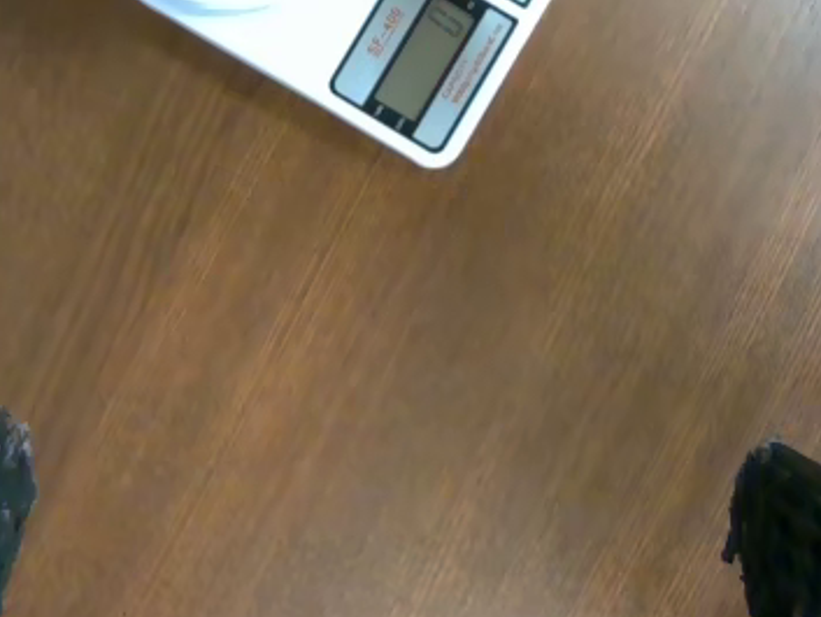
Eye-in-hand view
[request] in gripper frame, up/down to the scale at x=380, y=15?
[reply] 5 millimetres up
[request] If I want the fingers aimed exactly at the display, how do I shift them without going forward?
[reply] 21 millimetres to the right, then 0 millimetres up
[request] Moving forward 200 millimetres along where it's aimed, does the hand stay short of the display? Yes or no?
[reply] Yes
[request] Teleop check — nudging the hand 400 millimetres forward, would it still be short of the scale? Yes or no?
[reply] No
